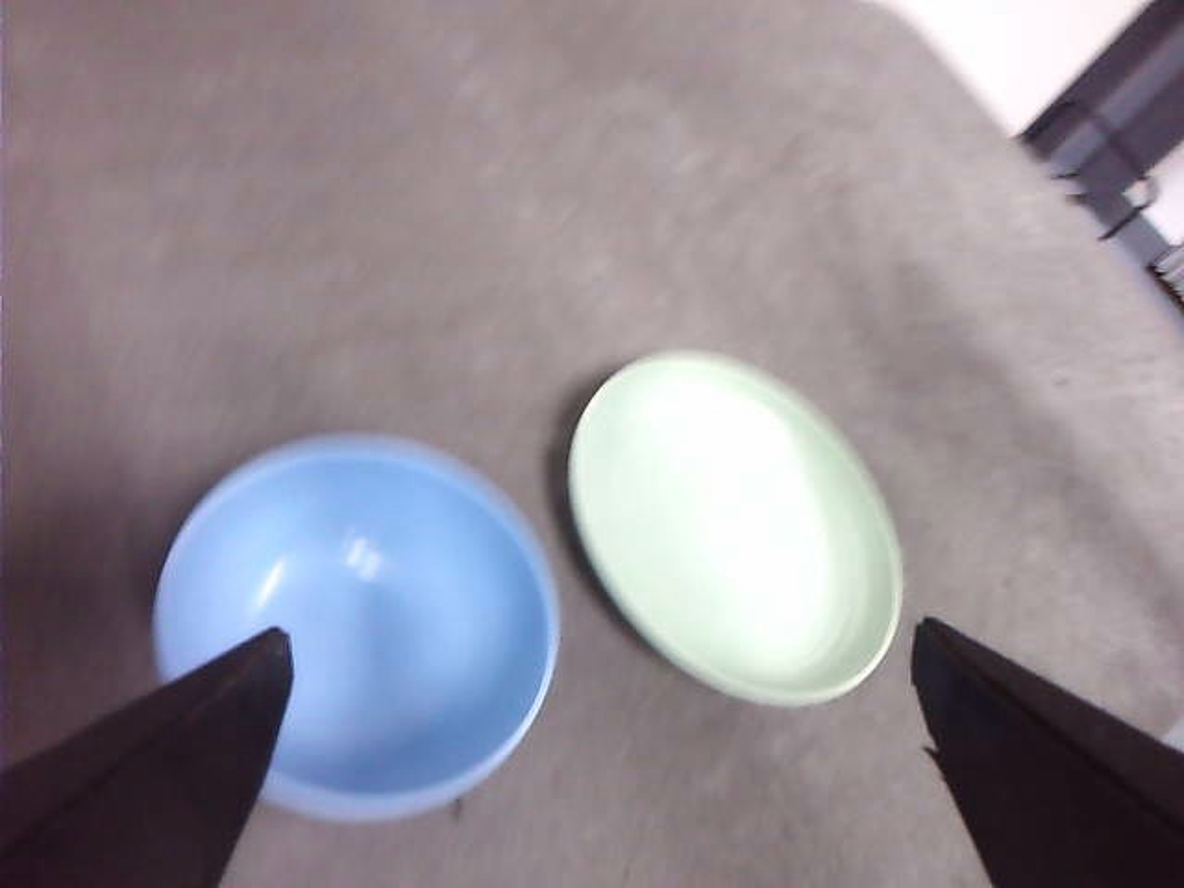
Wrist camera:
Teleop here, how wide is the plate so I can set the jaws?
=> 19.9 centimeters.
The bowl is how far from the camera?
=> 33.8 centimeters.
